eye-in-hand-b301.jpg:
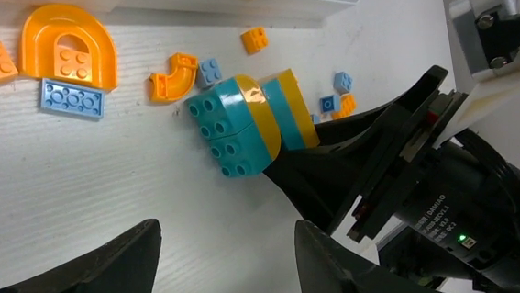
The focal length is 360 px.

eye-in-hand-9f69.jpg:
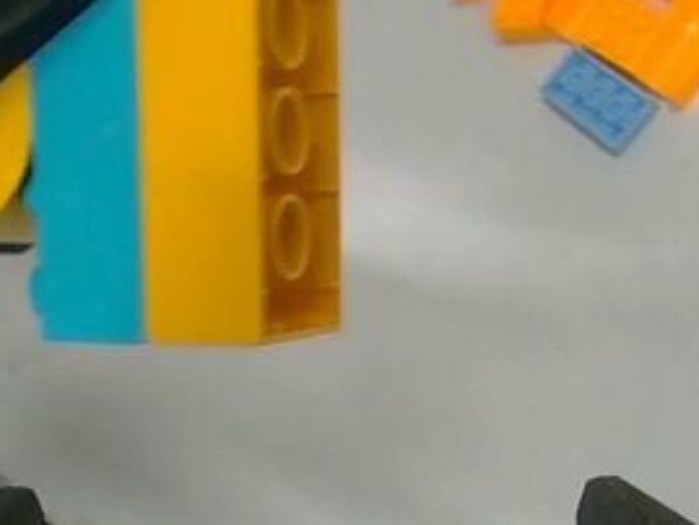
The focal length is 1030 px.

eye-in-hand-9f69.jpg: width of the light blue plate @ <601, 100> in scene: 0.017 m
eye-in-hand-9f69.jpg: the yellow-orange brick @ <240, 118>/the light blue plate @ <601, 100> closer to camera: the yellow-orange brick
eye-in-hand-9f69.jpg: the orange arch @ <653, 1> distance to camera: 0.268 m
